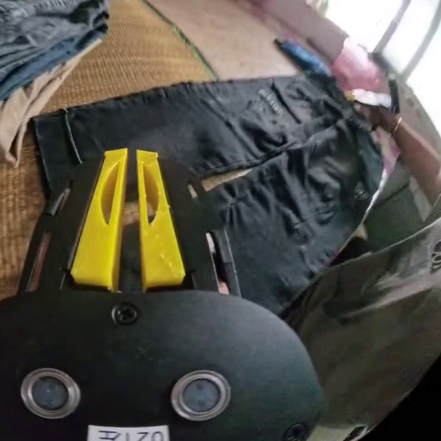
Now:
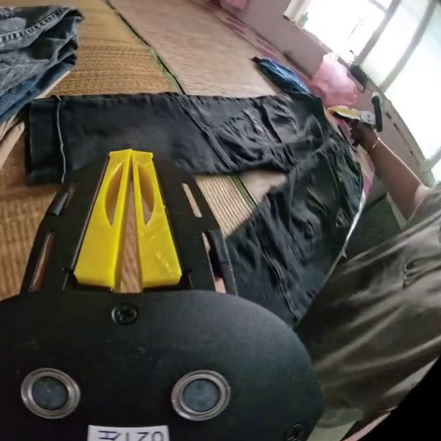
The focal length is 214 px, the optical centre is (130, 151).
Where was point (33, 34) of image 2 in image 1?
[73, 3]
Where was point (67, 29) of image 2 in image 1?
[101, 1]
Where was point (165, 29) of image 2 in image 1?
[188, 13]
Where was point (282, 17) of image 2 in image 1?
[304, 4]
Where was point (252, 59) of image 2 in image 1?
[273, 41]
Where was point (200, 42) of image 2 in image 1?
[221, 25]
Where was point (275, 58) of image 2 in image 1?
[297, 43]
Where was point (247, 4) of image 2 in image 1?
out of view
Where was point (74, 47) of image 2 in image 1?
[106, 17]
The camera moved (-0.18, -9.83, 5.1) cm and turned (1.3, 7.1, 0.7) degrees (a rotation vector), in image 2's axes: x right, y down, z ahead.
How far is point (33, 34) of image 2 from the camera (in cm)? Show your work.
In image 1: (73, 3)
Lens distortion: too large to triangulate
Estimated depth ~ 31.3 cm
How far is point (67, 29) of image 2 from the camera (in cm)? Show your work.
In image 1: (101, 1)
Lens distortion: too large to triangulate
Estimated depth ~ 37.0 cm
